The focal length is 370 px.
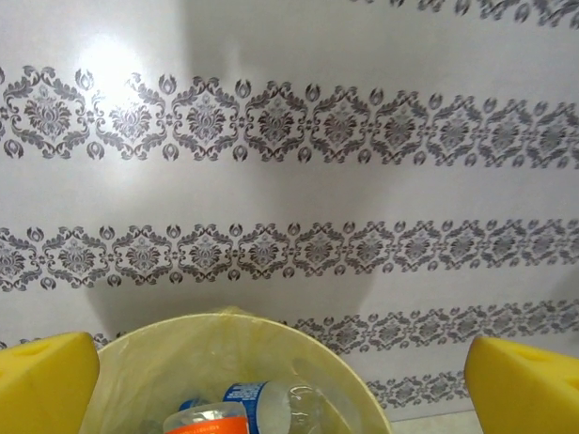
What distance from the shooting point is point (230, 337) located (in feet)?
1.191

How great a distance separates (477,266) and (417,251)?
9.6cm

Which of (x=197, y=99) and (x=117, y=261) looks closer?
(x=197, y=99)

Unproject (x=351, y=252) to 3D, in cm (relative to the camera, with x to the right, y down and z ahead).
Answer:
(6.8, 3.9, 41.2)

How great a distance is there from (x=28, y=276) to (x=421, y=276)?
425mm

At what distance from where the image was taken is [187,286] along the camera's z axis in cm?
38.5

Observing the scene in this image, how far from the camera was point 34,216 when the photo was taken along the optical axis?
0.313 m

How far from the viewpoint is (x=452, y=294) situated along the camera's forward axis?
484 mm

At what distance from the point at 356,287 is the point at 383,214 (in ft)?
0.326

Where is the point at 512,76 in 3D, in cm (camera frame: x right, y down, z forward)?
(21.0, -13.2, 35.1)

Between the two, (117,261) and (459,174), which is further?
(459,174)

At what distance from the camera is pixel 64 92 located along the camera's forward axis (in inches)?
10.74

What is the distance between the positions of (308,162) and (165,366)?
24.1cm

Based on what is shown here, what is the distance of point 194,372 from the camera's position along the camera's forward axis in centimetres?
37.3

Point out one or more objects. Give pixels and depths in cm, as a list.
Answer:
- orange-labelled bottle (205,427): 23.3 cm
- blue-labelled bottle (266,409): 33.3 cm

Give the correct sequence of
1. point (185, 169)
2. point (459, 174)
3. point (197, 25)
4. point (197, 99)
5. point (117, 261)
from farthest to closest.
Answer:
1. point (459, 174)
2. point (117, 261)
3. point (185, 169)
4. point (197, 99)
5. point (197, 25)

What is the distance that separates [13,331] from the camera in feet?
1.192

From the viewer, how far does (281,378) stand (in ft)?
1.218
